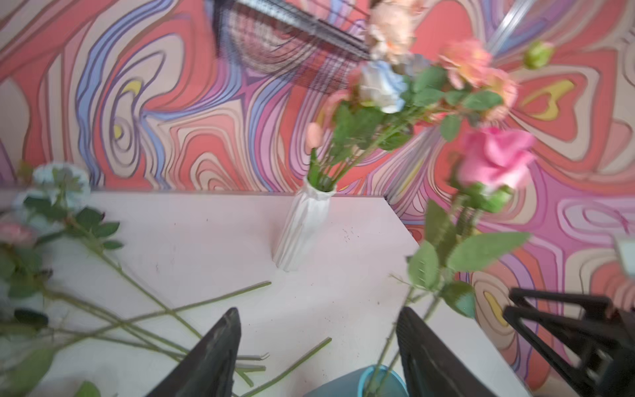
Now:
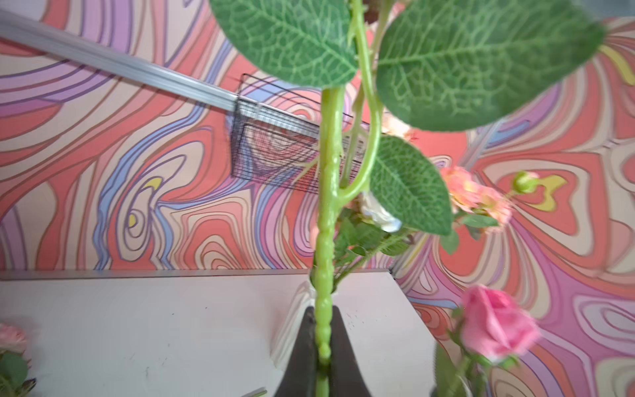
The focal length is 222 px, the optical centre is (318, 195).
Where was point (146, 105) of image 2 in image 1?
out of view
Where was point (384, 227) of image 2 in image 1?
[384, 109]
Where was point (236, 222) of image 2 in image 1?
[229, 139]
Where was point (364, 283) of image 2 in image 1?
[360, 206]
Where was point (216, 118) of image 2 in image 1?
[193, 3]
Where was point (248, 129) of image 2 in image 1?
[232, 17]
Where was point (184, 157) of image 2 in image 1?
[162, 54]
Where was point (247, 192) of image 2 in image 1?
[237, 103]
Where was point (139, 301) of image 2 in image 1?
[140, 212]
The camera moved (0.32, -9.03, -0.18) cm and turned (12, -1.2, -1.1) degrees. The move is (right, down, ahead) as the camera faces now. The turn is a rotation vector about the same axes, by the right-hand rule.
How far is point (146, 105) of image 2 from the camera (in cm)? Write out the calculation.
Same point in image 1: out of view, so can't triangulate
Depth ≈ 42.0 cm
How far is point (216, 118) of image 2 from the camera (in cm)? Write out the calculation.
Same point in image 1: (193, 3)
Lens distortion: small, but non-square pixels can throw off triangulation
Depth ≈ 47.7 cm
